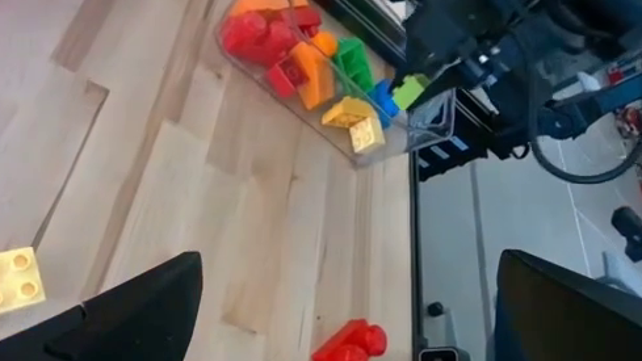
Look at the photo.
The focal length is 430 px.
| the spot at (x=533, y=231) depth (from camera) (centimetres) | 289.8 |
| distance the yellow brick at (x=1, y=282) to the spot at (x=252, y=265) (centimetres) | 17.5 |
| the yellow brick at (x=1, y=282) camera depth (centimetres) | 21.9 |
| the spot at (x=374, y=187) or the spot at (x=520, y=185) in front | spot at (x=374, y=187) |
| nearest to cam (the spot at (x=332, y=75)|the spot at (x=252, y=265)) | spot at (x=252, y=265) |
